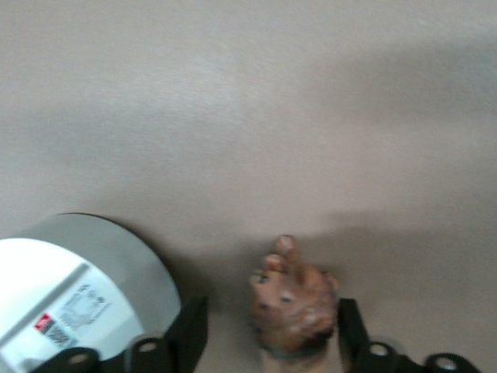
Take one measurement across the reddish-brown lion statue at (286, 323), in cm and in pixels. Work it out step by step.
Physical span: about 3.2 cm
Edges: (252, 323), (336, 323)
Span in pixels = 336 - 252 = 84 px
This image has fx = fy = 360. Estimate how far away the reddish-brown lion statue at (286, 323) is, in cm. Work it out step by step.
Distance = focal length * physical span / span in pixels = 360 * 3.2 / 84 = 13.7 cm
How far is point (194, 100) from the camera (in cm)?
17.5
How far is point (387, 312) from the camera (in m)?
0.19
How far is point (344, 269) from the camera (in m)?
0.19
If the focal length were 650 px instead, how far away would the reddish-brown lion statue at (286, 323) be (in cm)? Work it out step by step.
Distance = focal length * physical span / span in pixels = 650 * 3.2 / 84 = 24.8 cm
